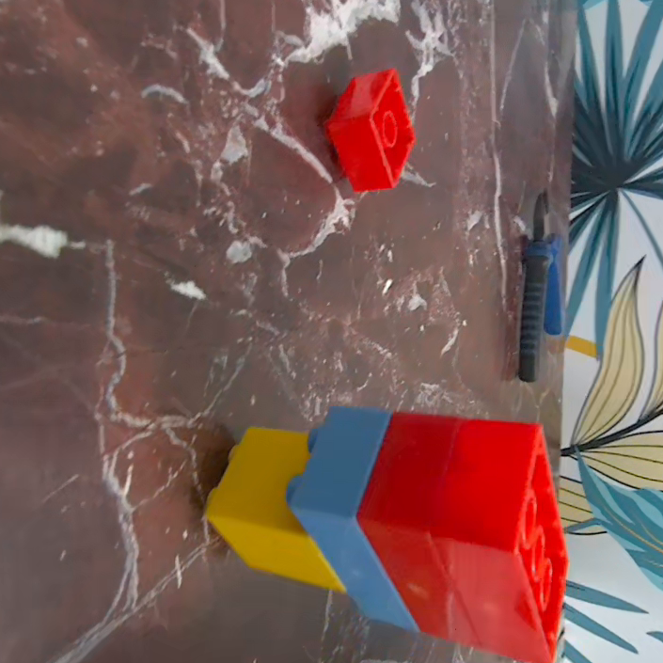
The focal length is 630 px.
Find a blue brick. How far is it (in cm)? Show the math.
Pixel: (349, 437)
Endpoints: (332, 408), (358, 605)
Apparent span = √((358 - 332)² + (605 - 408)²) = 199 px
Physical span ≈ 5.9 cm
Distance from the camera = focal length × physical span / apparent span = 630 × 5.9 / 199 = 18.7 cm
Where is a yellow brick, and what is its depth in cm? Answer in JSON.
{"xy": [249, 515], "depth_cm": 18.6}
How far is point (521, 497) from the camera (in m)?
0.140
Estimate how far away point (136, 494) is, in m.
0.176
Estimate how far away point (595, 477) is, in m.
0.763
